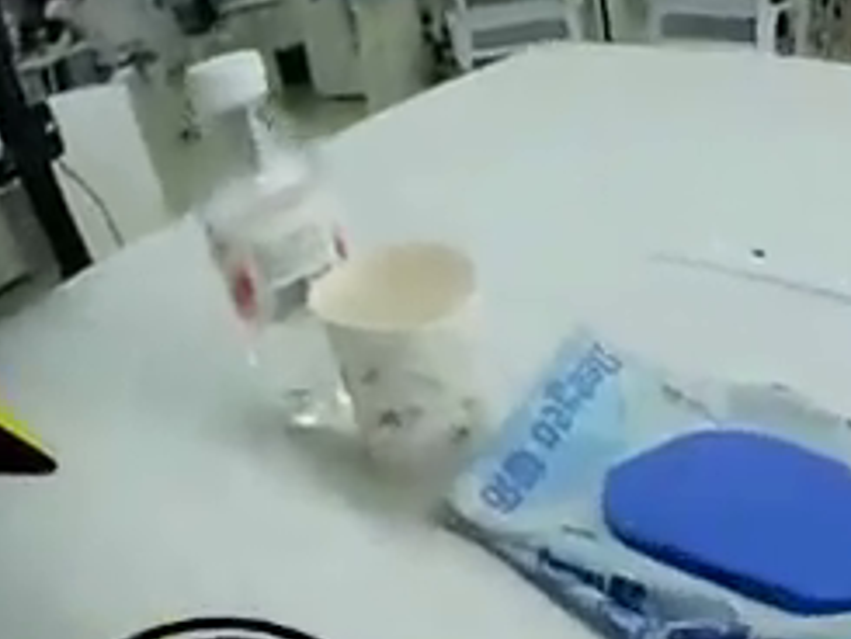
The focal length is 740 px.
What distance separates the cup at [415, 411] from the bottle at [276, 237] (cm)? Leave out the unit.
9.1
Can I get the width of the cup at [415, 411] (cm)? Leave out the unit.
5.2
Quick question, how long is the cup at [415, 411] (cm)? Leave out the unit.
9.3
